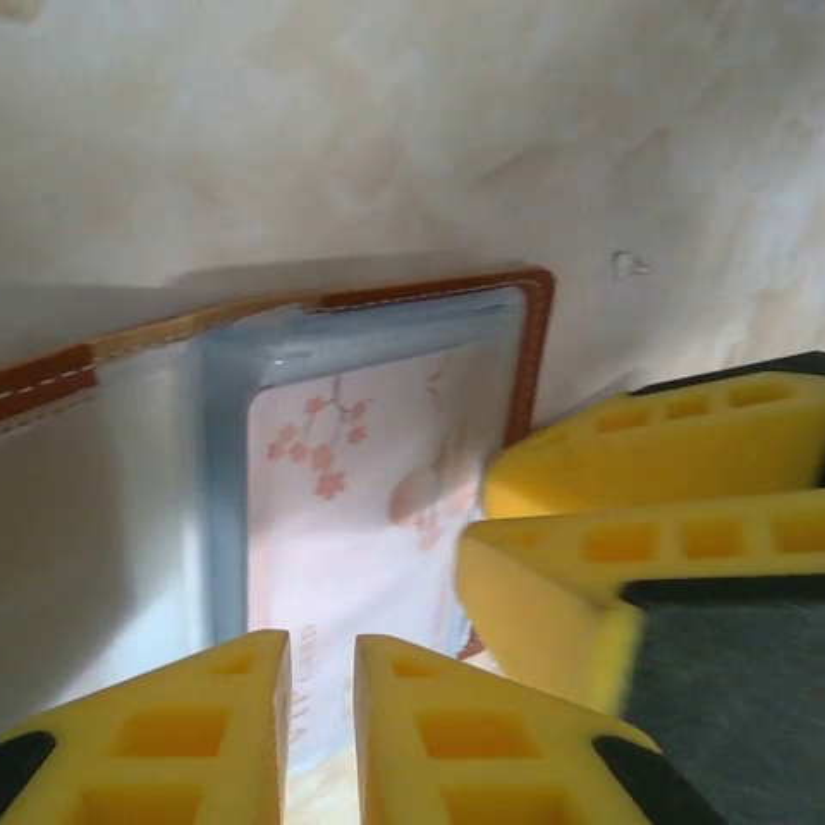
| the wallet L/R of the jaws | Left. |
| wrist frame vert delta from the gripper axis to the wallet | Up by 10 mm. |
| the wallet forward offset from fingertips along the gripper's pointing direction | 14 mm. |
